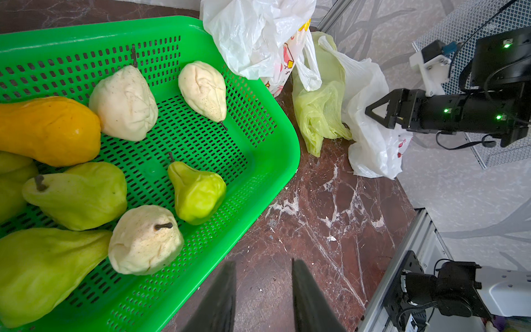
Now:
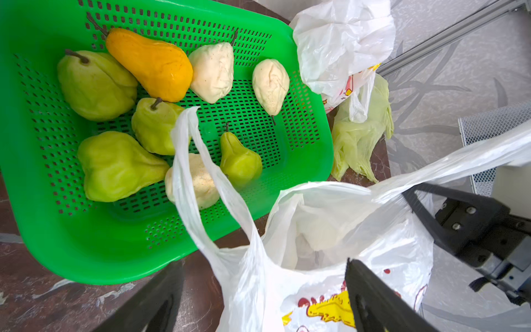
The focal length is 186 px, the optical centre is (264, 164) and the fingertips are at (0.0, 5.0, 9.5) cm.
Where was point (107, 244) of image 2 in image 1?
out of view
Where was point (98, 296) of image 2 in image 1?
out of view
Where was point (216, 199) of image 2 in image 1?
[178, 247]
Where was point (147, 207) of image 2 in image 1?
[107, 289]
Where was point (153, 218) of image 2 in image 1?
[116, 299]
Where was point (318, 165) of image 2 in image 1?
[287, 154]
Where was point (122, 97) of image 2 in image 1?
[10, 186]
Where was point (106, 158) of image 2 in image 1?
[3, 277]
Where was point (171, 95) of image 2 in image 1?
[77, 155]
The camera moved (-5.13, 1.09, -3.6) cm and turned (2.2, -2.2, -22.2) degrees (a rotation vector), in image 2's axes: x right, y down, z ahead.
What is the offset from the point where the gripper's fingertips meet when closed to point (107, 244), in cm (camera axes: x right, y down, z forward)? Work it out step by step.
Match in image 1: out of view, so can't triangulate
Depth ≈ 17.5 cm
Right of the camera ≈ -14.8 cm
Down from the camera ≈ 7.0 cm
Offset = (right, down, depth) − fingertips = (-14.8, 7.0, 17.5) − (0.0, 5.0, 9.5) = (-14.8, 2.0, 8.0) cm
If I closed now, would that point be between the fingertips? no
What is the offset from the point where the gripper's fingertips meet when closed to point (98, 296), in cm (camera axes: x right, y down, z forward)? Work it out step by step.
Match in image 1: out of view, so can't triangulate
Depth ≈ 21.5 cm
Right of the camera ≈ -19.3 cm
Down from the camera ≈ 14.3 cm
Offset = (right, down, depth) − fingertips = (-19.3, 14.3, 21.5) − (0.0, 5.0, 9.5) = (-19.3, 9.3, 12.0) cm
If I closed now, would that point be between the fingertips? no
